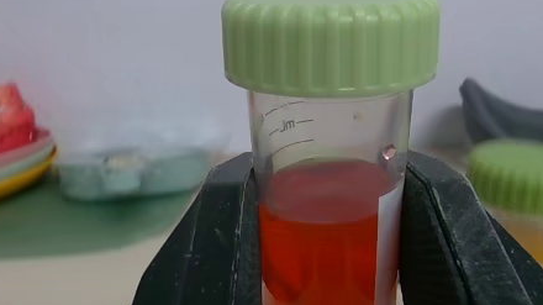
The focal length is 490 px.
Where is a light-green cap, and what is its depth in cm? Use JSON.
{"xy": [346, 41], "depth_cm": 6.6}
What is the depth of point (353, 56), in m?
0.066
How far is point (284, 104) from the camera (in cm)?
7.3
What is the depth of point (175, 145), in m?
0.491
